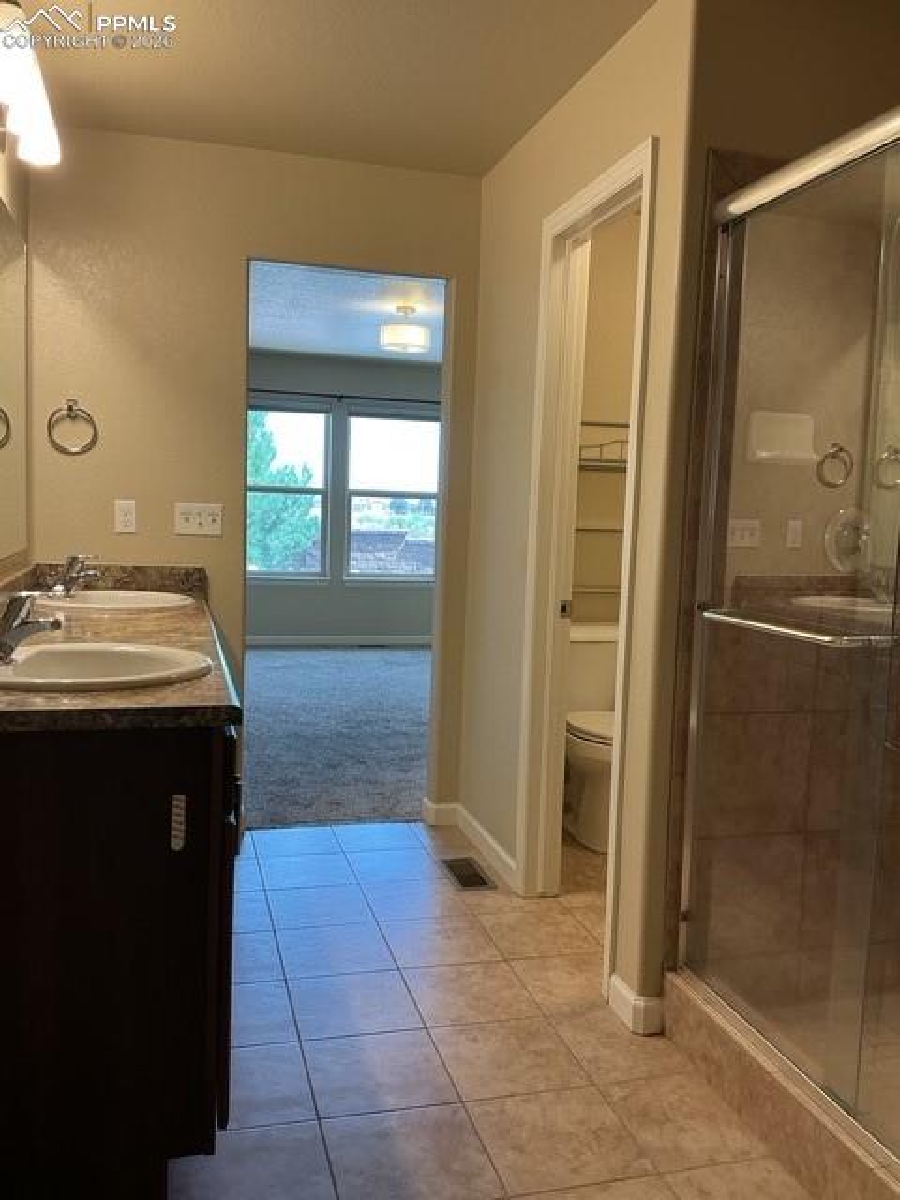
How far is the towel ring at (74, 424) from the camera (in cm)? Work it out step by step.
Edges: (73, 399), (73, 458)
Physical size: about 19.7 cm
Size in the image = 458 - 399 = 59 px
Focal length: about 1010 px
Depth = focal length * physical size / size in the image = 1010 * 19.7 / 59 = 337.2 cm
